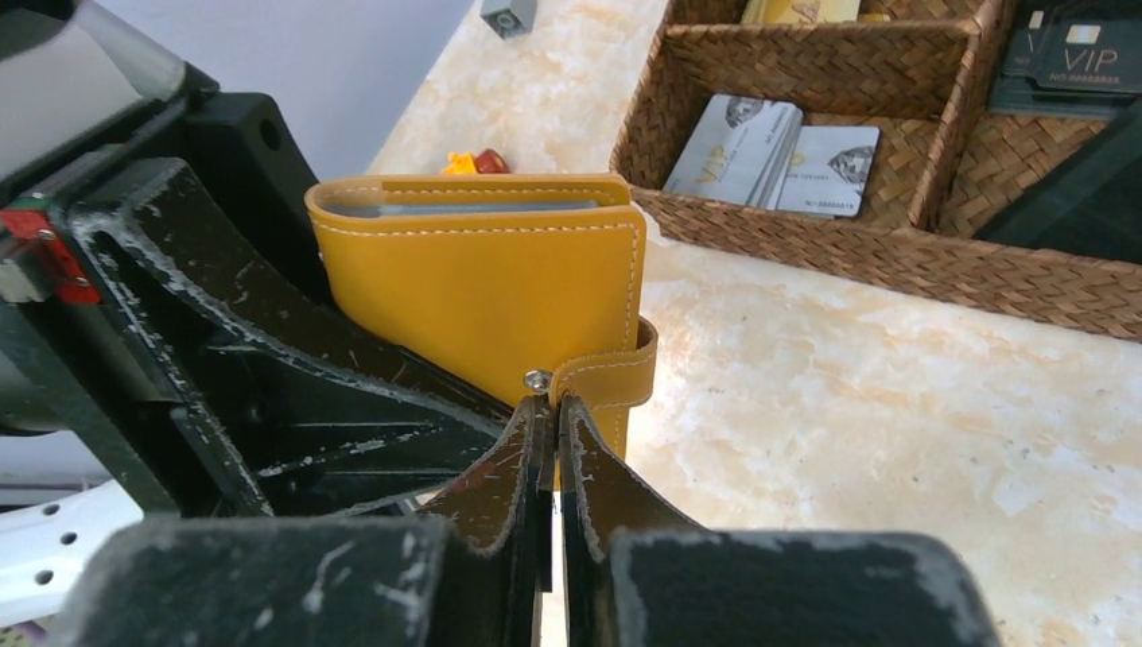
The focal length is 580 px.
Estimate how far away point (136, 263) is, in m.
0.107
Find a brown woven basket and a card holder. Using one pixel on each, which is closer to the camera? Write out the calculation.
Brown woven basket: at (893, 74), depth ≈ 28.3 cm
Card holder: at (485, 263), depth ≈ 13.0 cm
Comparison: 13.0 < 28.3
Answer: card holder
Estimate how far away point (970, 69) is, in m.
0.231
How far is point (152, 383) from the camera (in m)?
0.124
